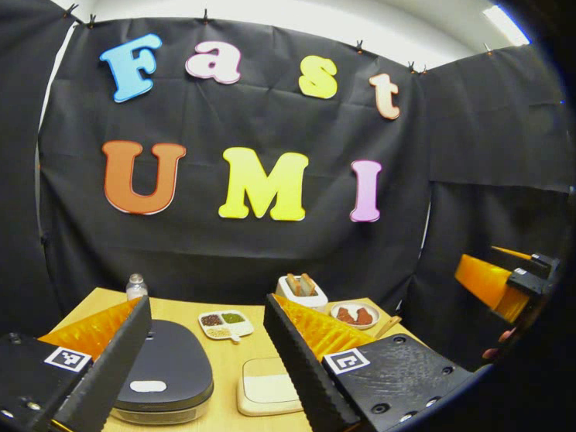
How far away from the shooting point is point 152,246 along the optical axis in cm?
77.1

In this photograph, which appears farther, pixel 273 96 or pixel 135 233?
pixel 273 96

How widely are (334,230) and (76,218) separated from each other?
39.50 inches

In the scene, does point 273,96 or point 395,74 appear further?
point 395,74

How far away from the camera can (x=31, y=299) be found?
0.517m

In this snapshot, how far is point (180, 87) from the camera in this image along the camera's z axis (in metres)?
0.734

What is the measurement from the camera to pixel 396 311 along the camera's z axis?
42.49 inches

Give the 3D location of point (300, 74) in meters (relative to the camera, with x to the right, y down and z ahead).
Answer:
(0.096, -0.657, 0.884)

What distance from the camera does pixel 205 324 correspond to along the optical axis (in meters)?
0.635

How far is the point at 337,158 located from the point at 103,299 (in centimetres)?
106.7

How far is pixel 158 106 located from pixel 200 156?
0.901ft

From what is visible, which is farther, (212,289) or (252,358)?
(212,289)

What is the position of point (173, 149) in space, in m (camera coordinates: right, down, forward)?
(-0.396, -0.268, 0.768)

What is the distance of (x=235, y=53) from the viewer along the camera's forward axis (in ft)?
2.535

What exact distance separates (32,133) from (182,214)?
2.305ft

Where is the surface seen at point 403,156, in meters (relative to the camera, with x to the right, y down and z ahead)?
(0.553, -0.281, 1.024)

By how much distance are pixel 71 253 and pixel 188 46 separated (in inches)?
41.63

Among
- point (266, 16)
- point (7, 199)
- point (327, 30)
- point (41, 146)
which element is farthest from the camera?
point (327, 30)

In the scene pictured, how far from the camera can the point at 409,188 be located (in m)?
1.033

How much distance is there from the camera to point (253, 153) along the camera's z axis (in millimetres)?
876

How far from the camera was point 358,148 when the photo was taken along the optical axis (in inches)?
39.63

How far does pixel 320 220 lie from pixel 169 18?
3.875ft

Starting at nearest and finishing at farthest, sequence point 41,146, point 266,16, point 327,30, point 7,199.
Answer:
point 7,199 → point 41,146 → point 266,16 → point 327,30
